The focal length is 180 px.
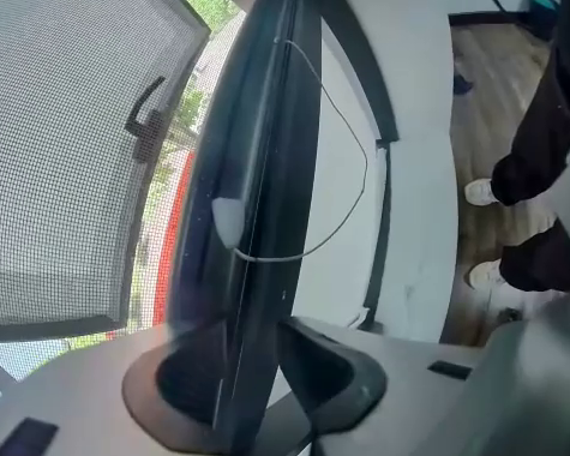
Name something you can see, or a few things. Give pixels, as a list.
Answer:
- rail (261,157)

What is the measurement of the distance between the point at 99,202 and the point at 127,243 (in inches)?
3.77

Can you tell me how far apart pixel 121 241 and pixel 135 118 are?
0.25 meters

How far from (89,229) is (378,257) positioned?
0.99 metres

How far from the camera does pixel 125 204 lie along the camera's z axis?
268mm

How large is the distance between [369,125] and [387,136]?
13.1cm

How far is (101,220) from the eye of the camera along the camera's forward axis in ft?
0.77

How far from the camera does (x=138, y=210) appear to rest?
278mm

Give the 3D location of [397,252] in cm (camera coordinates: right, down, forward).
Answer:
(51.1, 11.0, 77.1)

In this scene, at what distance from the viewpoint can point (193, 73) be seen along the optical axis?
0.32 meters

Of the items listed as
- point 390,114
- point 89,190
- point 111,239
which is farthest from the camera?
point 390,114

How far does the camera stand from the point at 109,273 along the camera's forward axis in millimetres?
253

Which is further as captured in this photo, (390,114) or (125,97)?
(390,114)

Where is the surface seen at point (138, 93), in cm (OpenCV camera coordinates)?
(-29.6, -28.9, 24.9)

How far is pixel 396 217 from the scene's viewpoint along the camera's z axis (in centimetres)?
79.7

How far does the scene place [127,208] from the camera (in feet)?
0.88

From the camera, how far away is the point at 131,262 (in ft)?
0.89

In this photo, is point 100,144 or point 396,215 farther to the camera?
point 396,215
